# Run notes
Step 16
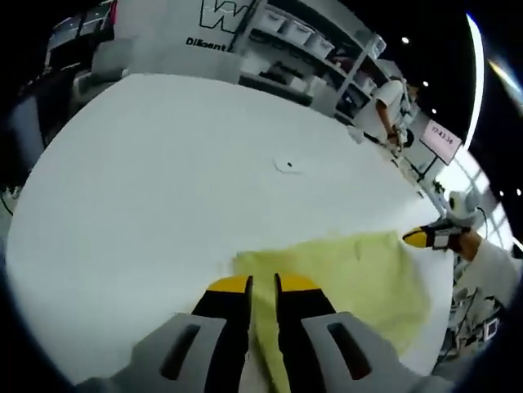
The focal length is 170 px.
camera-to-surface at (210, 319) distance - 6 cm
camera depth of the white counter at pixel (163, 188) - 18 cm
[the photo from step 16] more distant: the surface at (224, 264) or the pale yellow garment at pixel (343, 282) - the pale yellow garment at pixel (343, 282)
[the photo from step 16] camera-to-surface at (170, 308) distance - 10 cm
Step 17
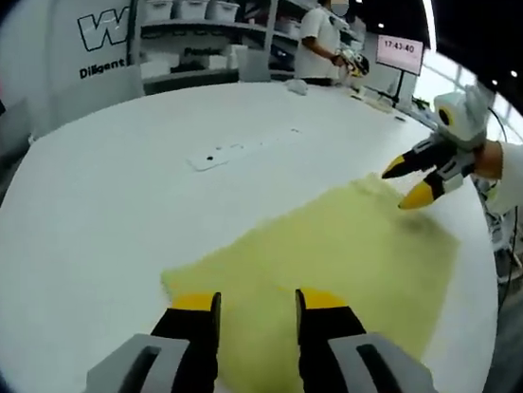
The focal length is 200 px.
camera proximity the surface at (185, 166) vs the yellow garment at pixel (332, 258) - the yellow garment at pixel (332, 258)
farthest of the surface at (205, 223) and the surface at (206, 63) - the surface at (206, 63)
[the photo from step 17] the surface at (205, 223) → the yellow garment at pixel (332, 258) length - 14 cm
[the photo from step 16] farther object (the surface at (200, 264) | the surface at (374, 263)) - the surface at (374, 263)
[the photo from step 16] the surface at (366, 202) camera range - 35 cm
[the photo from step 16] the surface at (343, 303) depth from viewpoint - 15 cm
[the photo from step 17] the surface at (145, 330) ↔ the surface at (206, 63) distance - 238 cm
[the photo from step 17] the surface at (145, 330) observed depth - 11 cm
